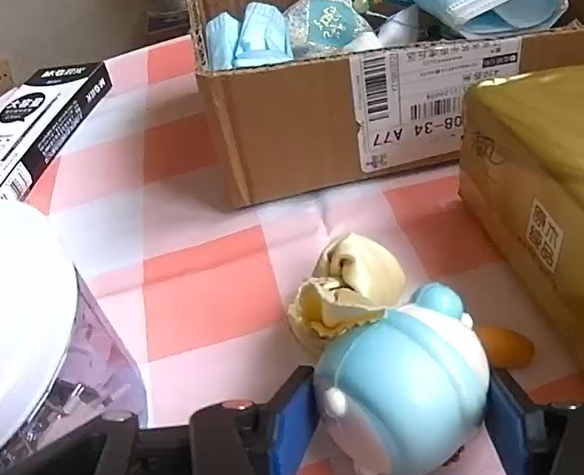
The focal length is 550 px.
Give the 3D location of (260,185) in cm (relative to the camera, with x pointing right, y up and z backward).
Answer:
(-1.4, 2.2, -23.9)

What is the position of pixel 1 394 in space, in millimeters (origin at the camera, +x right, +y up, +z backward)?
(-71, -36, -116)

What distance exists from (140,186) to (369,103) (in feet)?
0.429

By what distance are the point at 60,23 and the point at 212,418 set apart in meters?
1.236

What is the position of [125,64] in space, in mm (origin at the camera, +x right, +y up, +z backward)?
(-132, 130, -397)

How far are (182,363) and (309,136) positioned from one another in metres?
0.103

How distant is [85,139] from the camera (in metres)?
0.331

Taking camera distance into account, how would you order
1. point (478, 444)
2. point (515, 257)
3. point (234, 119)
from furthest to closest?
point (234, 119), point (515, 257), point (478, 444)

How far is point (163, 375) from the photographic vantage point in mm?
196

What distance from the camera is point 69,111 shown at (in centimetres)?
33.3

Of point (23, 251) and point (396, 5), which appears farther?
point (396, 5)

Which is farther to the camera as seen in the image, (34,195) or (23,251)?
(34,195)

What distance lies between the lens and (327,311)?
0.152 m

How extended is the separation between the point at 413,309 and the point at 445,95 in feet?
0.394

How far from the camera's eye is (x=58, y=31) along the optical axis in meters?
1.108

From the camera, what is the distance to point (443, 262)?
21.0cm

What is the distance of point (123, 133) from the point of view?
12.82 inches

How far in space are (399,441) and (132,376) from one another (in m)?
0.101

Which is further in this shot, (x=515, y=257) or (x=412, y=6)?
(x=412, y=6)

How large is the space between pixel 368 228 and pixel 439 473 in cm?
11.0

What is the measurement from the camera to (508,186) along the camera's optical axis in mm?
182

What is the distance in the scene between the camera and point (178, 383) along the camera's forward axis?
0.193 metres

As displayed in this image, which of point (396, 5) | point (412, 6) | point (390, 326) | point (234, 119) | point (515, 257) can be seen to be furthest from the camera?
point (396, 5)
